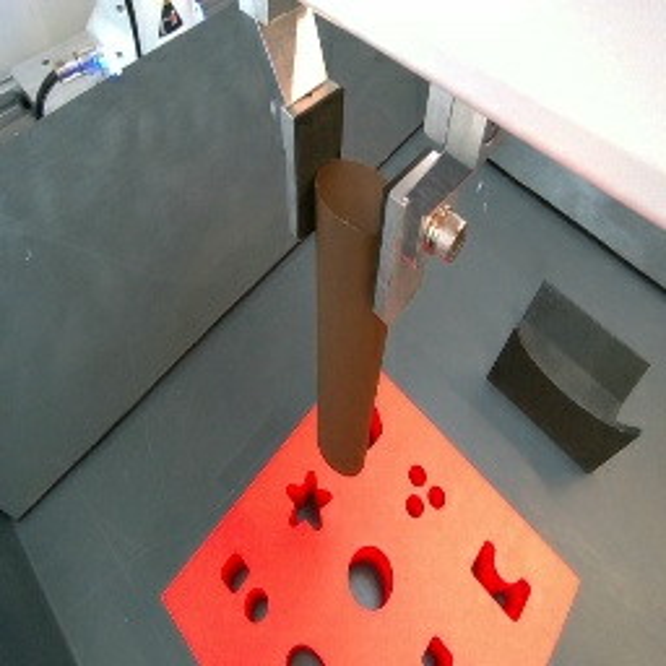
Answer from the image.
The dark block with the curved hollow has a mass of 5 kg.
depth from camera for the oval post at (x=347, y=303)
A rough figure will do.
16 cm

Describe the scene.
A gripper with metal fingers holds a brown oval post above a red board with variously shaped holes, including a star. A dark block with a curved hollow sits to the right on a grey surface. A grey panel stands on the left.

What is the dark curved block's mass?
5 kg

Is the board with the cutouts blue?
No, the board with the cutouts is red.

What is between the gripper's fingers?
A tall brown post with an oval top is between the gripper's fingers.

